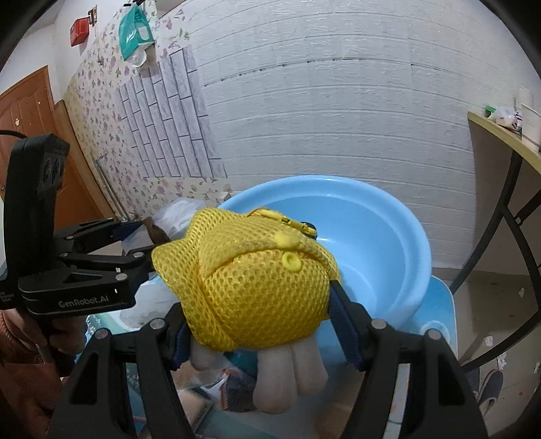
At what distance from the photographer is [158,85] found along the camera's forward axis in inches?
25.16

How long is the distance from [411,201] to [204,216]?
0.715 metres

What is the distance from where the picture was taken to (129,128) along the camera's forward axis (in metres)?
0.860

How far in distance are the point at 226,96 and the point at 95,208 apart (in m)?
1.931

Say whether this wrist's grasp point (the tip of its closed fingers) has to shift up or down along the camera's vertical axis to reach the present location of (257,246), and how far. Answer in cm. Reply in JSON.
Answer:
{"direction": "up", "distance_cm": 2.8}

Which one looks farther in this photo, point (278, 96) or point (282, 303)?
point (278, 96)

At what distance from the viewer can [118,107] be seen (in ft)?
2.562

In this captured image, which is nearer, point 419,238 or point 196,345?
point 196,345

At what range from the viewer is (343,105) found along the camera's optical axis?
0.495 metres

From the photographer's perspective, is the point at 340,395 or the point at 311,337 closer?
the point at 311,337

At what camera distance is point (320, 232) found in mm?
305

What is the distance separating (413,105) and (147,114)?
3.510 feet

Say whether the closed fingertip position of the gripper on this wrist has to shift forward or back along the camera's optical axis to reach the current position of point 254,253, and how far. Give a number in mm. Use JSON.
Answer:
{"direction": "back", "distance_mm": 37}

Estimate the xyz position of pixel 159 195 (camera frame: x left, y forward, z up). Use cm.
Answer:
(67.1, 114.5, 20.1)

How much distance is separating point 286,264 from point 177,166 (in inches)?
39.47

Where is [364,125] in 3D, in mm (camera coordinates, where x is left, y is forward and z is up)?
(-281, 507, 301)

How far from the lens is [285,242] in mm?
97

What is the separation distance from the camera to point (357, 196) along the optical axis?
0.263 meters

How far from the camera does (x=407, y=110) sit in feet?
1.366

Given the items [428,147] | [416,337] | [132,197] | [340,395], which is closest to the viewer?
[416,337]

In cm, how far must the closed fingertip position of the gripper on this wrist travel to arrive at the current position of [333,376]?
13.6

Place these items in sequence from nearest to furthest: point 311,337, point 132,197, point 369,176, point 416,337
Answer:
point 416,337 < point 311,337 < point 369,176 < point 132,197

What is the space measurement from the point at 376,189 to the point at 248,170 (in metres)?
0.610

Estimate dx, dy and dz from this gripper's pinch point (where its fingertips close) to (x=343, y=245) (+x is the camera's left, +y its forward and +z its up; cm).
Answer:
(-10.7, 15.6, 1.1)

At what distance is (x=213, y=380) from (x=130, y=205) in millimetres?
1692

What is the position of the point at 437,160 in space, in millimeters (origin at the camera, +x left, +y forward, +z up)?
(-523, 458, 208)

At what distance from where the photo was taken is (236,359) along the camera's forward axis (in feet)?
0.632
